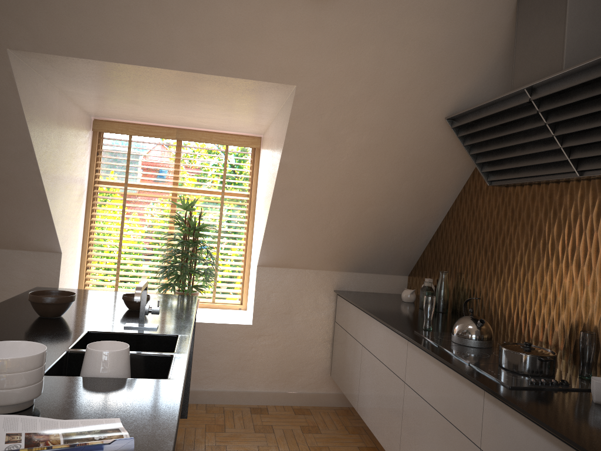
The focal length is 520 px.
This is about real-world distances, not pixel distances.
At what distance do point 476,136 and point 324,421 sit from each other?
2.35 metres

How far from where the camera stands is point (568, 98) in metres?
2.09

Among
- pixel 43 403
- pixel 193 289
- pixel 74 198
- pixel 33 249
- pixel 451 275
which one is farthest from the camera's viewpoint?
pixel 193 289

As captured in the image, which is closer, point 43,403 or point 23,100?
point 43,403

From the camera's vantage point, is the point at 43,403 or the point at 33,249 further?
the point at 33,249

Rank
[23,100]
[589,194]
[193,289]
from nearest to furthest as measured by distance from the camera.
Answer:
[589,194] → [23,100] → [193,289]

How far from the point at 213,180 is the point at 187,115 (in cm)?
87

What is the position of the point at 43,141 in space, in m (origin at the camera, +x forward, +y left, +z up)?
(3.23, 1.60, 0.38)

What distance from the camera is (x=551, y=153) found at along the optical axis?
2423 millimetres

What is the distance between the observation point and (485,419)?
6.24 feet

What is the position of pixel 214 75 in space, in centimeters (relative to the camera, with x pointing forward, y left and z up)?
(274, 45, 67)

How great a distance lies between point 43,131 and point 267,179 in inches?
59.6

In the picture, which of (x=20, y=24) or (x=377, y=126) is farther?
(x=377, y=126)

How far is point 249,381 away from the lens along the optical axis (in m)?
4.07

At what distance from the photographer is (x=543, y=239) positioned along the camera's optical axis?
2608mm

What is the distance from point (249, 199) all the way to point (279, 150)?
59.7 inches

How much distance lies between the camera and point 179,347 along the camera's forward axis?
6.92ft

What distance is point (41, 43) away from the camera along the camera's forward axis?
8.36 feet

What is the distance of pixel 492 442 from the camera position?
185cm

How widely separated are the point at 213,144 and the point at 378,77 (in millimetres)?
2284

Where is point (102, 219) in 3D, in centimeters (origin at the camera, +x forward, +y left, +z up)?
(445, 169, -14)

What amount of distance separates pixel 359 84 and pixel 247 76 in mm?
602

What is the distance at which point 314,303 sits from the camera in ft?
13.7
